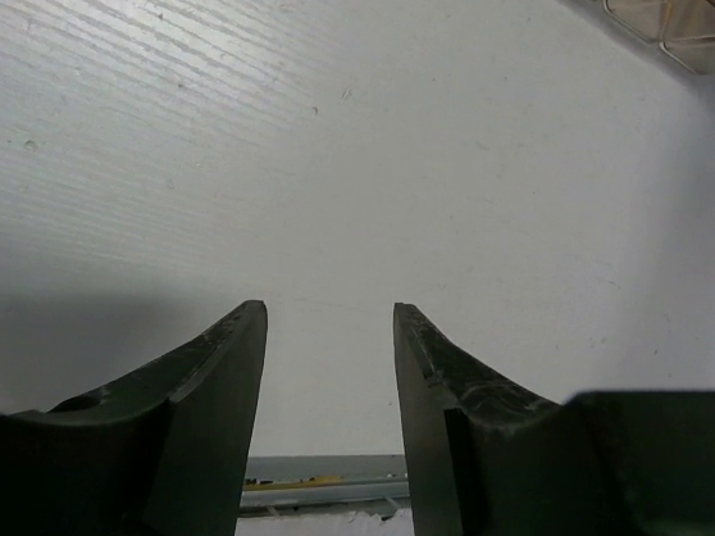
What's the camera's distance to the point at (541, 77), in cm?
32.5cm

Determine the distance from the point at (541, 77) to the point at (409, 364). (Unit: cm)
27.7cm

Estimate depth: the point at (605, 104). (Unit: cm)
36.7cm

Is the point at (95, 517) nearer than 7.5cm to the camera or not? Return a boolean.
True

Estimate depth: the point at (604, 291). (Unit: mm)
426mm

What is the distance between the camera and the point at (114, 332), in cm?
22.3cm

